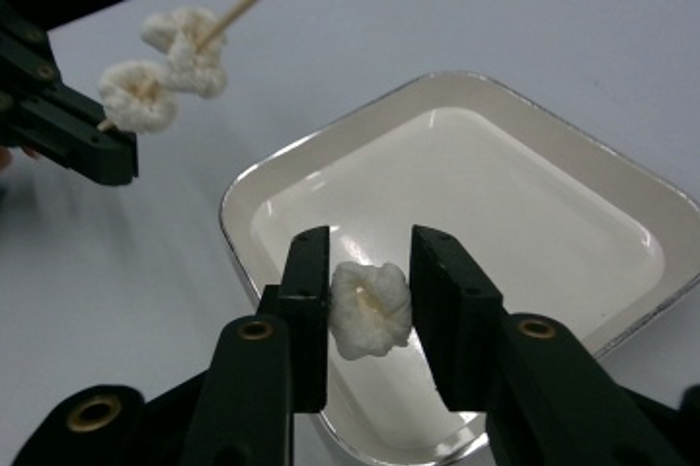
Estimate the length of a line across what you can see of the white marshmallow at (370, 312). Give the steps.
True span: about 1.8 cm
Edges: (370, 266), (370, 353)
Apparent span = 353 - 266 = 87 px
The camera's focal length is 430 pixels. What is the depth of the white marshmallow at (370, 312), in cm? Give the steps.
Depth = focal length * true span / apparent span = 430 * 1.8 / 87 = 8.9 cm
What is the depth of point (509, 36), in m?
0.262
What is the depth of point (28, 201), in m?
0.254
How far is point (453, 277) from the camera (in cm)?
7.6
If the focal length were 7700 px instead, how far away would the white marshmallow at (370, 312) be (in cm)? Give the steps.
Depth = focal length * true span / apparent span = 7700 * 1.8 / 87 = 159.3 cm
